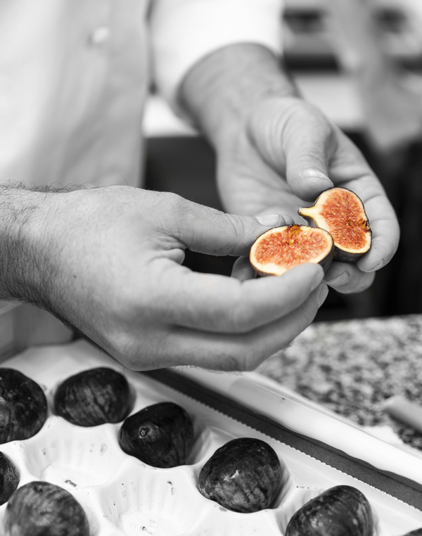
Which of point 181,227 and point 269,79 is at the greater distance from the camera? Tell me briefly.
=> Seen from the camera, of point 181,227 and point 269,79 the further one is point 269,79.
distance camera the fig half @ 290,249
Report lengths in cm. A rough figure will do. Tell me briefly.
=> From the lens, the fig half @ 290,249 is about 52 cm away.
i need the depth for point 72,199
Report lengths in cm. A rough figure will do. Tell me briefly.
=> The depth of point 72,199 is 48 cm.
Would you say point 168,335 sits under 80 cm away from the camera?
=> Yes.
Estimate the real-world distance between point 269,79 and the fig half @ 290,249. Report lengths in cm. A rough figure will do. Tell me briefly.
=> Measured in 3D, the distance from point 269,79 to the fig half @ 290,249 is 21 cm.
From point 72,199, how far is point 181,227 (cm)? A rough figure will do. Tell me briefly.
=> Straight-line distance, point 72,199 to point 181,227: 6 cm.
